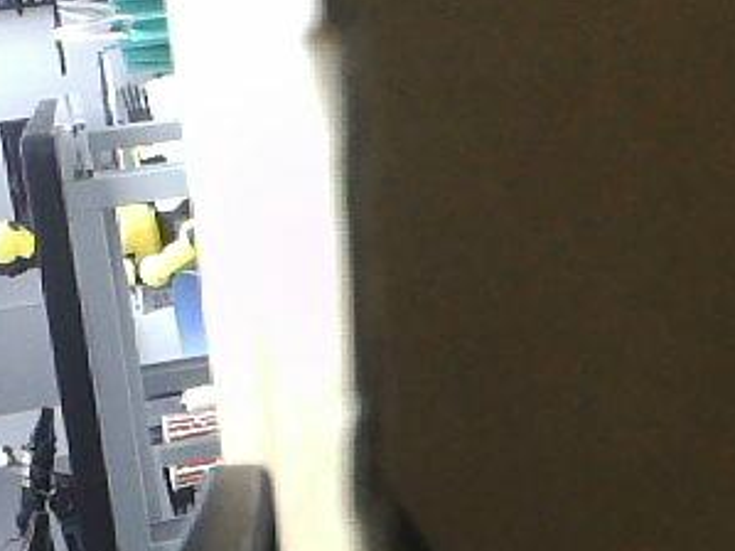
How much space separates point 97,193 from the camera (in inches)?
67.82

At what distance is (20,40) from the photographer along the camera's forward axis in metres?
4.33

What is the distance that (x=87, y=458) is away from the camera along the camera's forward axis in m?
1.87

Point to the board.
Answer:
(696, 198)

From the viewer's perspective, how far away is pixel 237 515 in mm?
103

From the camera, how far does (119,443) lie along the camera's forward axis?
188.1cm
